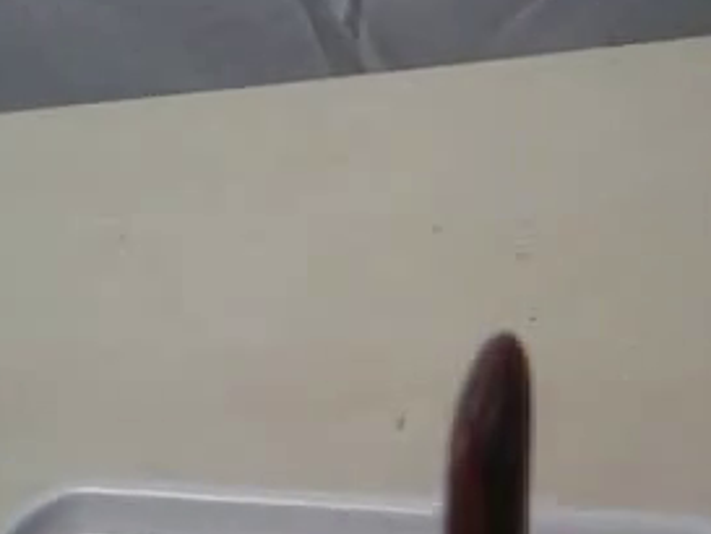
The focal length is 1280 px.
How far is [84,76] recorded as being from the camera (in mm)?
805

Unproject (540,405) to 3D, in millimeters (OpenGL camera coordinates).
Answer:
(57, -43, -392)

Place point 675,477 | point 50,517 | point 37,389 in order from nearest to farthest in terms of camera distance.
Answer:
1. point 675,477
2. point 50,517
3. point 37,389

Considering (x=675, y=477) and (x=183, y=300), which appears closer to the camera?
(x=675, y=477)

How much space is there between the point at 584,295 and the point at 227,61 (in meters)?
0.399

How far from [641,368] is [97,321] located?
21.9 cm

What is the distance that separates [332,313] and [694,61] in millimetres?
163

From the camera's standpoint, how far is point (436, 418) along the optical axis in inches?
15.94

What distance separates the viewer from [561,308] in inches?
16.35

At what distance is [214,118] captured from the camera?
565 millimetres

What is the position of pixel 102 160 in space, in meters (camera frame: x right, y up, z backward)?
(-0.109, 0.046, -0.576)

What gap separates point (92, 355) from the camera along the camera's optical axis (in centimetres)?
49.1

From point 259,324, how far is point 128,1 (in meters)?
0.343

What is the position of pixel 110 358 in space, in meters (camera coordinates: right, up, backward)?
(-0.090, -0.034, -0.486)

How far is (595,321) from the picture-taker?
405 mm

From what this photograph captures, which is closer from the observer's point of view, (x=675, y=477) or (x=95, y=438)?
(x=675, y=477)

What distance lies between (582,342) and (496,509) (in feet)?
1.030

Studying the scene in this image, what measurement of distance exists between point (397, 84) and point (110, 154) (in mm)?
134

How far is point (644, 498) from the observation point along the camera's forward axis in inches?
13.95

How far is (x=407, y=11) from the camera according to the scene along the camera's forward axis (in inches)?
27.22

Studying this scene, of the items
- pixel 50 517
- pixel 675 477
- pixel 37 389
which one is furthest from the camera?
pixel 37 389

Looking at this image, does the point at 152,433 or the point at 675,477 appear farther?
the point at 152,433

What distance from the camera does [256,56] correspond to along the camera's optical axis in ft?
2.469
